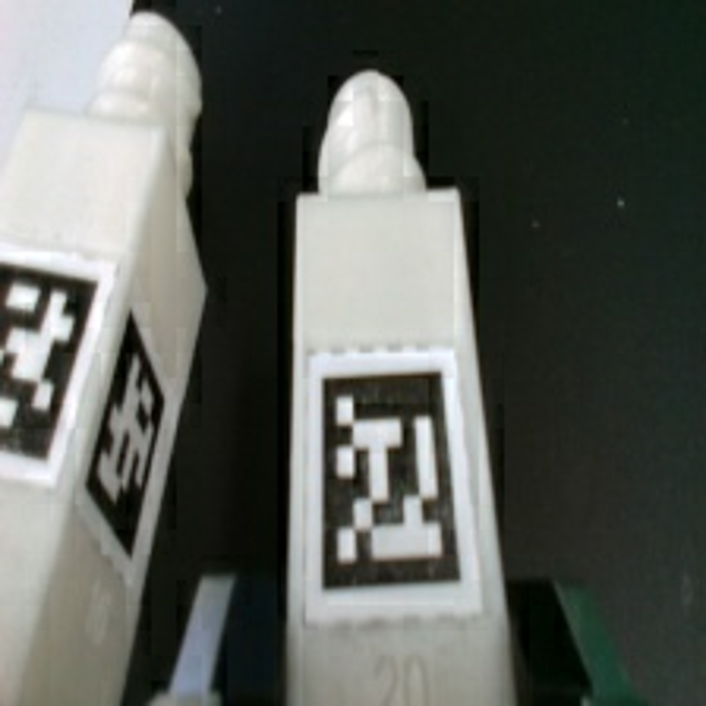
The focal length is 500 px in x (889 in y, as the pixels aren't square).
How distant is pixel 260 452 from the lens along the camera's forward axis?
0.355 ft

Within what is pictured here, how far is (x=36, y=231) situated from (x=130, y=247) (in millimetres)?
17

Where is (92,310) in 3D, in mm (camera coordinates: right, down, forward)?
(-45, -4, 84)

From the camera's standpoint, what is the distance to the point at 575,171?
13.4 cm

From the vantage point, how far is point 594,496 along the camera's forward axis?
0.105 meters

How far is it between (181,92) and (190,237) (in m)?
0.020

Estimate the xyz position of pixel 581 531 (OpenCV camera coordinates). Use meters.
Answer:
(0.046, 0.021, 0.103)

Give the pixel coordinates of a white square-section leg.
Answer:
(389,379)

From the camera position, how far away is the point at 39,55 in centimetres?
14.8

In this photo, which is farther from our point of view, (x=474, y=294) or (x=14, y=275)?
(x=474, y=294)

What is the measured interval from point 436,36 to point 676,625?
107mm

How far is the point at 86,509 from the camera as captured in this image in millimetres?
79

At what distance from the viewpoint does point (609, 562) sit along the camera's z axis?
0.101m

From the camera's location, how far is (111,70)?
11.0 centimetres

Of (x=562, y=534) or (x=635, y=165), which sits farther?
(x=635, y=165)

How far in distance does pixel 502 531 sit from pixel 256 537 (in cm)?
5.1

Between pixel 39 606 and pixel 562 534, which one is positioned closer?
pixel 39 606

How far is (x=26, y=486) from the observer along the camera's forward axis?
0.074 meters
